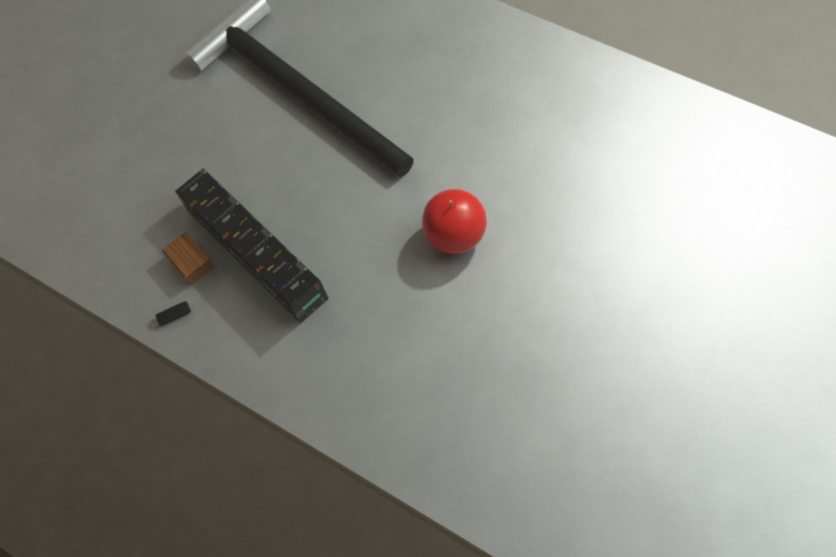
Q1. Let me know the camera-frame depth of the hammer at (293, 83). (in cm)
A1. 112.9 cm

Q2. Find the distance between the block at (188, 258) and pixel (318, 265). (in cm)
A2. 13.2 cm

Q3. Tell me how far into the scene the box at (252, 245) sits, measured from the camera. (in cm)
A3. 102.3 cm

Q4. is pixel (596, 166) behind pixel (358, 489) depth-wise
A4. no

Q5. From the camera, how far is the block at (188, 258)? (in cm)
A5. 105.1 cm

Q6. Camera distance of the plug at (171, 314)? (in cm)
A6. 104.1 cm

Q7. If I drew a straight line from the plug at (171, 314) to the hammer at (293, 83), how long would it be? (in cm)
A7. 28.9 cm

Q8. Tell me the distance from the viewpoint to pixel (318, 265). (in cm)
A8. 105.4 cm

